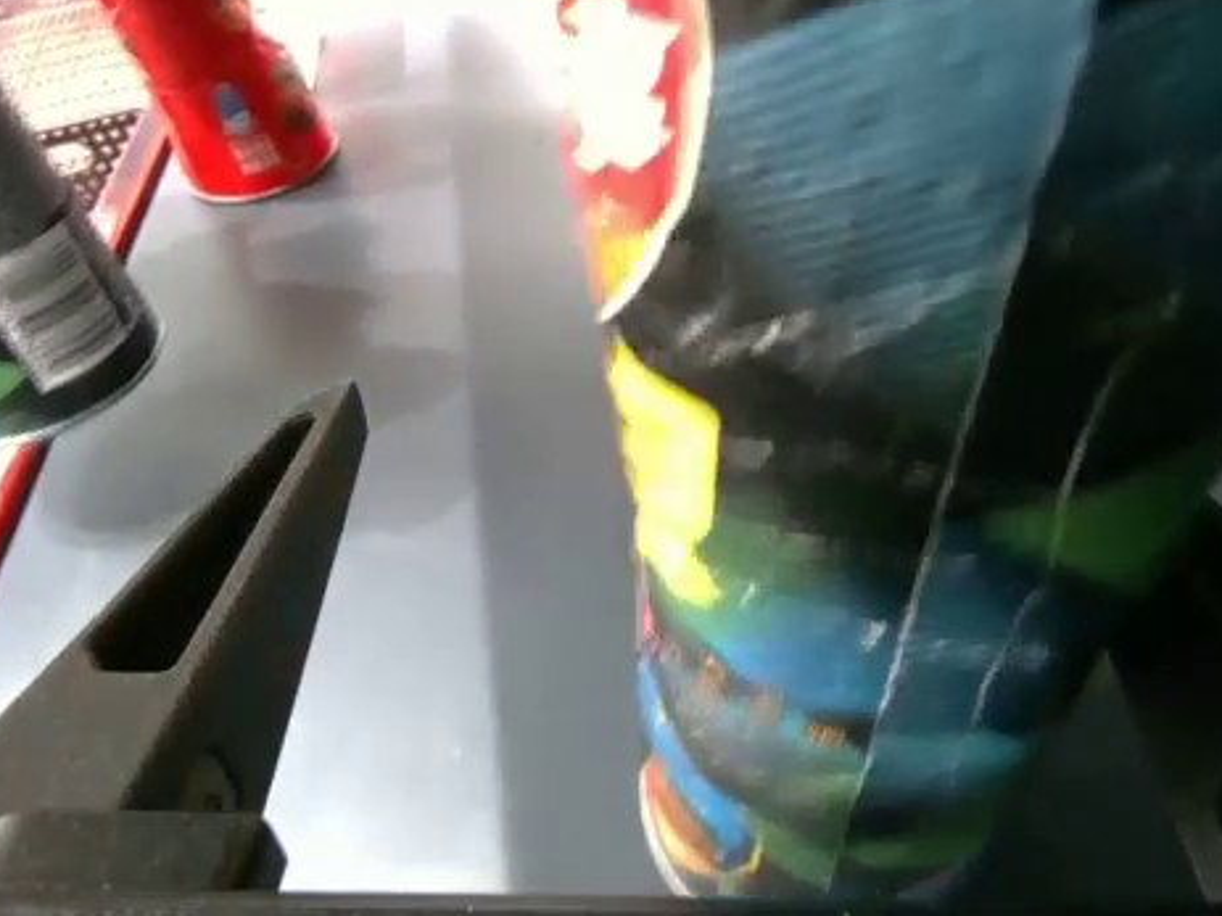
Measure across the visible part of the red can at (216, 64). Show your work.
Real span ≈ 5.1 cm
Edges: (151, 96), (272, 37)
Span in the image = √((272 − 151)² + (96 − 37)²) = 135 px
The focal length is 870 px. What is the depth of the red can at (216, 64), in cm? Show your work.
Distance from the camera = focal length × real span / span in the image = 870 × 5.1 / 135 = 32.9 cm
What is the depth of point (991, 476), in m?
0.065
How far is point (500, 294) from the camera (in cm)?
31.4
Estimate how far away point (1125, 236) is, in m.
0.052
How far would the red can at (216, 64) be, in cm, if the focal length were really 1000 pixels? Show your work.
Distance from the camera = focal length × real span / span in the image = 1000 × 5.1 / 135 = 37.8 cm
